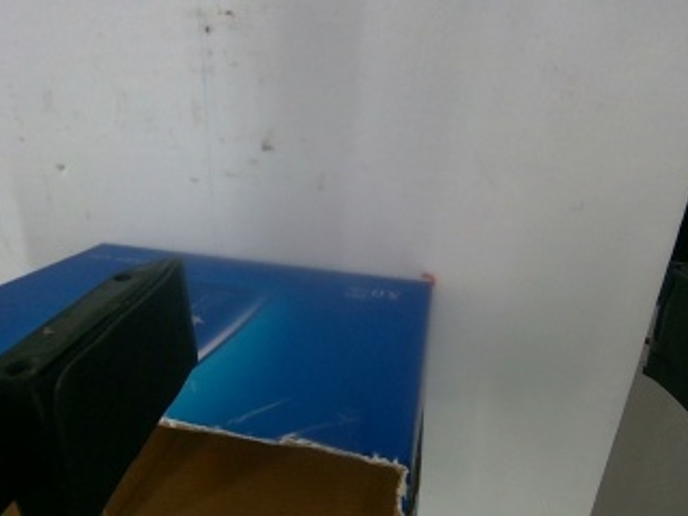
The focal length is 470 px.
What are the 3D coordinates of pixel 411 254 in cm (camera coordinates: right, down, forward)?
(4.5, -0.2, 30.8)

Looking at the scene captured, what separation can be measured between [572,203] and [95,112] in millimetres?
313

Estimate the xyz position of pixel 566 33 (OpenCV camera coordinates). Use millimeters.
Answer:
(121, -122, 245)

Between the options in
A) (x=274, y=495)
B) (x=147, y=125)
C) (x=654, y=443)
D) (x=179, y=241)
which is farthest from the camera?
(x=654, y=443)

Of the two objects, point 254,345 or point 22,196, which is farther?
point 22,196

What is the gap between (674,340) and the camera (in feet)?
0.27

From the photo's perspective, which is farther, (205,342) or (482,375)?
(482,375)

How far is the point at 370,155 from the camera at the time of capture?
29.1 cm

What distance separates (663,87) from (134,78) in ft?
1.04

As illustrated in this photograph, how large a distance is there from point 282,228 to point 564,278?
18.8 cm

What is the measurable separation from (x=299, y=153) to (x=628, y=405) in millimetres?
1097

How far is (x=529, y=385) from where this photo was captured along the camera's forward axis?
324 millimetres

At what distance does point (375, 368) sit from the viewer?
0.705ft

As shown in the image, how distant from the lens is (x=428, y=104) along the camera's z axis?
10.74 inches

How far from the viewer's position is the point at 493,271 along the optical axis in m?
0.30

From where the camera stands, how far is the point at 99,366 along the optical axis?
2.68 inches

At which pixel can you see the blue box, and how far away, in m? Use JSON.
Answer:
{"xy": [308, 347], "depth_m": 0.229}

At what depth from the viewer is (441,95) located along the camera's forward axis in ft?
0.89
